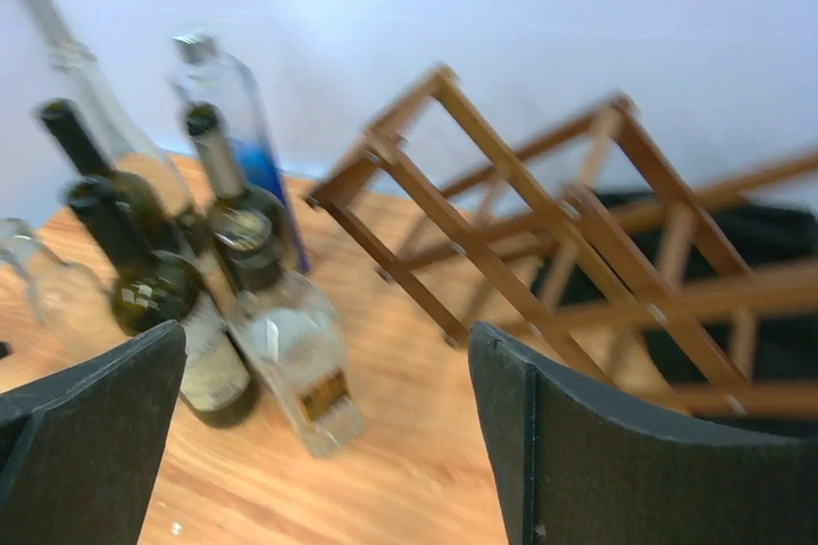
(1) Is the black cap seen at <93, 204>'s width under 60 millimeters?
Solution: yes
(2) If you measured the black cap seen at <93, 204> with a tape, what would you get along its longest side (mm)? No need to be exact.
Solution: around 69 millimeters
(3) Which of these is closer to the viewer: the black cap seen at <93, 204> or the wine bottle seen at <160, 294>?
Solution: the black cap
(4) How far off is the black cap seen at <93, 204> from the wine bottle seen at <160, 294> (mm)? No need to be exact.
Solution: around 87 millimeters
